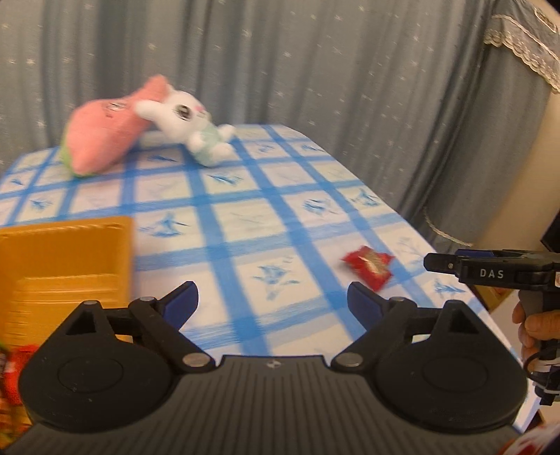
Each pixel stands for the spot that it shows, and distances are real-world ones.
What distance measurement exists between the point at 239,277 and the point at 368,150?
97.3 centimetres

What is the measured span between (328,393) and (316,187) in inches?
17.82

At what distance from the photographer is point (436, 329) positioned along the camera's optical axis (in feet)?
0.213

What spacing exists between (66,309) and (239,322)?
0.201 meters

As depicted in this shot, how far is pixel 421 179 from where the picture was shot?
4.015 ft

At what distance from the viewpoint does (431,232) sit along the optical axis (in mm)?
1188

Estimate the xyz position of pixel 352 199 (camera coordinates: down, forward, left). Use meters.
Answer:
(-0.040, 0.468, -0.147)

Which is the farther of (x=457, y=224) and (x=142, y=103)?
(x=457, y=224)

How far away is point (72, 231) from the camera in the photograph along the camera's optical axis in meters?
0.226

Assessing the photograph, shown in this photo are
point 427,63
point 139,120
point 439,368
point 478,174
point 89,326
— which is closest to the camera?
point 439,368

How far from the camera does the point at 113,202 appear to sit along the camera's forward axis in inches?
14.25

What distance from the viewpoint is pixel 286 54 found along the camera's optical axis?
65.9 centimetres

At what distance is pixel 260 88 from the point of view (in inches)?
27.91

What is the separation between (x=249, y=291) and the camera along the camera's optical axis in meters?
0.288

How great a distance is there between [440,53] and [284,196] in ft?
3.246

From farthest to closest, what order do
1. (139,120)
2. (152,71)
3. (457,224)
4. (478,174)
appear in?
(457,224)
(478,174)
(152,71)
(139,120)

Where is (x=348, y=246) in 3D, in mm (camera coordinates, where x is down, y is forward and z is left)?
(37, 373, -110)

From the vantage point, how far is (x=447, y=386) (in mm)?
42

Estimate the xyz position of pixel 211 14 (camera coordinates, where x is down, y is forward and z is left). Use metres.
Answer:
(-0.525, 0.496, 0.155)

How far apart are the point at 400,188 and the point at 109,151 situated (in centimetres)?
118.0

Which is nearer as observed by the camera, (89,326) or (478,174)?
(89,326)

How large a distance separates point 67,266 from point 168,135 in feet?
0.870

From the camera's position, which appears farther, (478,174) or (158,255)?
(478,174)
